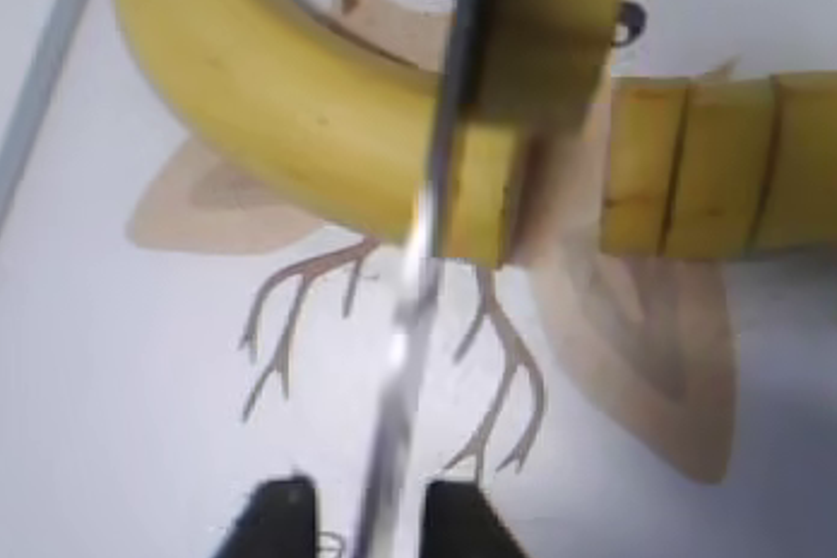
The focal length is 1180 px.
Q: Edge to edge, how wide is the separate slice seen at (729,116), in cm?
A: 1.5
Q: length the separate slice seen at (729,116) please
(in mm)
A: 31
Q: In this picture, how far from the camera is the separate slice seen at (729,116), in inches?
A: 8.0
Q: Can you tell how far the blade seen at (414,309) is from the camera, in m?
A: 0.251
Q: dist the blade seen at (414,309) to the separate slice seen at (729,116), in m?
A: 0.078
